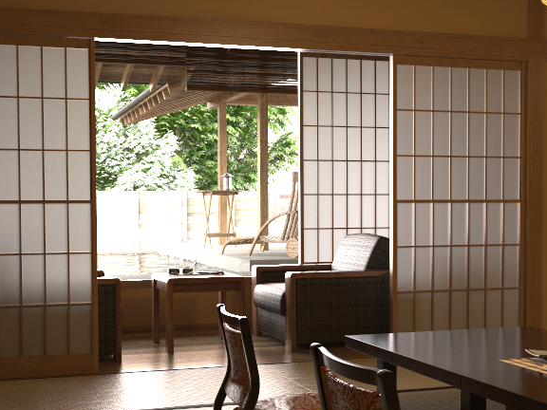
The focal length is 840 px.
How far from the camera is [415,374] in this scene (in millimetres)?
4814

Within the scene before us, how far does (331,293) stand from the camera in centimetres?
568

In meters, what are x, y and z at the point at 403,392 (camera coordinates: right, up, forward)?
(0.67, -0.97, 4.33)

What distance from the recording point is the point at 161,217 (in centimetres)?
1282

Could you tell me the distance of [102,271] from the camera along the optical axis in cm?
591

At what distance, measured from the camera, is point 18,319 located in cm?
733

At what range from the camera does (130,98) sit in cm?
1781

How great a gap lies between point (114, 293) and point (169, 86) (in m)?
3.65

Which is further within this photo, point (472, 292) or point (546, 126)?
point (472, 292)

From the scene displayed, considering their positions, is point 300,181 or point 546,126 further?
point 300,181

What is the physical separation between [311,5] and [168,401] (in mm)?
2610

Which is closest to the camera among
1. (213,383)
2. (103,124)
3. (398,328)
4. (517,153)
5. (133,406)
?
(133,406)

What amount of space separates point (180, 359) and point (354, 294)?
1.27m

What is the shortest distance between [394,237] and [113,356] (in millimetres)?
1957

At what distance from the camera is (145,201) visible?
41.8 feet

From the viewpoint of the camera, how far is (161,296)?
6639 millimetres

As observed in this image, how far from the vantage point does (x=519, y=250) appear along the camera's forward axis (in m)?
5.78

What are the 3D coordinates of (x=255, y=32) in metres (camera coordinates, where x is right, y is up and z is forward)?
(-0.11, 1.04, 5.13)

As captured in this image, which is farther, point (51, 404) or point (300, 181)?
point (300, 181)

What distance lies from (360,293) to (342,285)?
0.15m

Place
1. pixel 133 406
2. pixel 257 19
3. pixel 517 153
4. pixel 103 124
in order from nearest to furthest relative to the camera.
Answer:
pixel 133 406 < pixel 257 19 < pixel 517 153 < pixel 103 124

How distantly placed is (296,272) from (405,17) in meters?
1.79

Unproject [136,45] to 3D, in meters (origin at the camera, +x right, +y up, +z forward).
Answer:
(-1.08, 1.26, 6.66)
